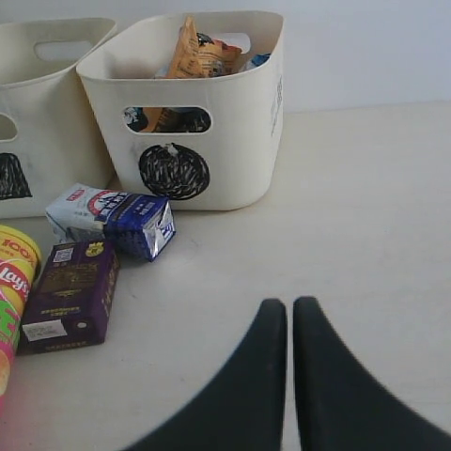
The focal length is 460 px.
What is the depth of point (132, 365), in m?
0.328
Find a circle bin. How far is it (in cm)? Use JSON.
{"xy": [47, 141], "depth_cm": 42.6}
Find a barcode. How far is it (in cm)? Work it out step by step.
Pixel: (50, 329)
Endpoints: (25, 333), (64, 328)
Size in the image = √((64 - 25)² + (333 - 328)²) = 39 px
Actual size ≈ 2.6 cm
Depth = focal length × actual size / size in the image = 460 × 2.6 / 39 = 30.7 cm
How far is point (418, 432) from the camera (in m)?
0.063
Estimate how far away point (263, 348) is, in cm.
8.9
